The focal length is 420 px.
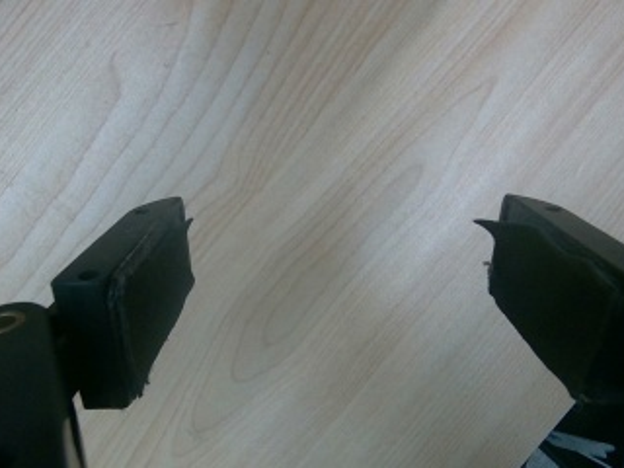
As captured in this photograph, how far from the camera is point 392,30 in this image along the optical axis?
18.2cm

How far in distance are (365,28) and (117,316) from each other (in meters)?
0.160

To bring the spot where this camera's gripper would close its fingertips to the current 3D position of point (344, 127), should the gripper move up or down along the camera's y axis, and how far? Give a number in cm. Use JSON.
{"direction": "up", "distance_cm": 4.1}

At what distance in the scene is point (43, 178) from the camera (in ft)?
0.595

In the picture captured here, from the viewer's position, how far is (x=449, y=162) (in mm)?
186

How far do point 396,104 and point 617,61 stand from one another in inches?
3.94

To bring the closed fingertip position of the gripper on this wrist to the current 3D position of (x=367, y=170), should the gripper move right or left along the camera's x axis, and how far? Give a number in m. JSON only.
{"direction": "right", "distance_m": 0.019}

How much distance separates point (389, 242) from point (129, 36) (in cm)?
14.2

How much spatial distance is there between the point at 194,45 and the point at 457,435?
8.25 inches

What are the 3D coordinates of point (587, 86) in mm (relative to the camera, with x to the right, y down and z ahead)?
(122, -65, 185)

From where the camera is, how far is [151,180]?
0.183 meters

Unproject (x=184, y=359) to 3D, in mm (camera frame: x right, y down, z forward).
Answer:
(-57, 56, 188)

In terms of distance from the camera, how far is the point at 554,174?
0.187m

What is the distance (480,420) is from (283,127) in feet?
0.524

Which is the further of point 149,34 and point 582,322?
point 149,34

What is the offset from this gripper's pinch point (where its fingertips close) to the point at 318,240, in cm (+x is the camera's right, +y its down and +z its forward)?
(-0.2, 0.8, 7.9)

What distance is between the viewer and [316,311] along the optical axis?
18.8 centimetres

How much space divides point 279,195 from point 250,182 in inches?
0.55

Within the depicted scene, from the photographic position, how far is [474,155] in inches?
7.31

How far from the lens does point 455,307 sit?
0.623 ft

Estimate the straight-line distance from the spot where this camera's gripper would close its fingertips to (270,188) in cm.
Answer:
8.1

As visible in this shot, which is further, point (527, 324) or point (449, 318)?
point (449, 318)

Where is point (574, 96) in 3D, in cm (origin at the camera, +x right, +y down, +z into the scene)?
(11.6, -6.1, 18.5)

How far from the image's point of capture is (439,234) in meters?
0.188

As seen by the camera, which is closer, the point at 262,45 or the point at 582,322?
the point at 582,322
